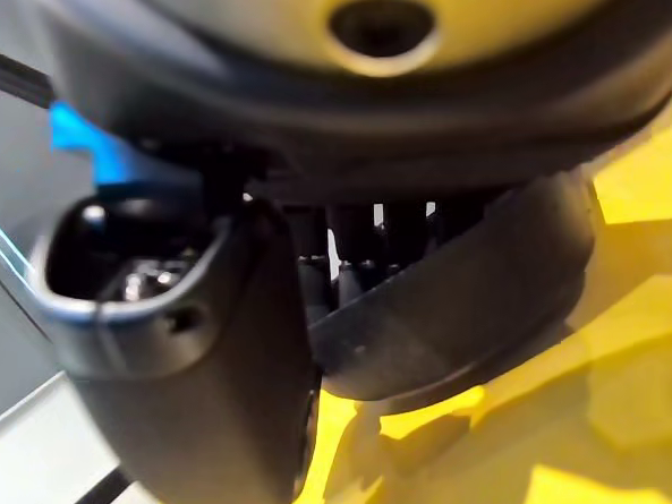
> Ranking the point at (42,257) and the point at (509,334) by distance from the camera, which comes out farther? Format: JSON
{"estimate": "point at (509,334)"}
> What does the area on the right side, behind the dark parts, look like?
It is bright yellow, with patches of light and shadow across it.
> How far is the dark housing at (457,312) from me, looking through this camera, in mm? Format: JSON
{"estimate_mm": 86}
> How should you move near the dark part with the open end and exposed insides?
Move slowly and avoid poking or catching anything inside the open end.
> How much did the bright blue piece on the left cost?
I can't tell its price from the photo.
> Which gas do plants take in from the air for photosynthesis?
Carbon dioxide.
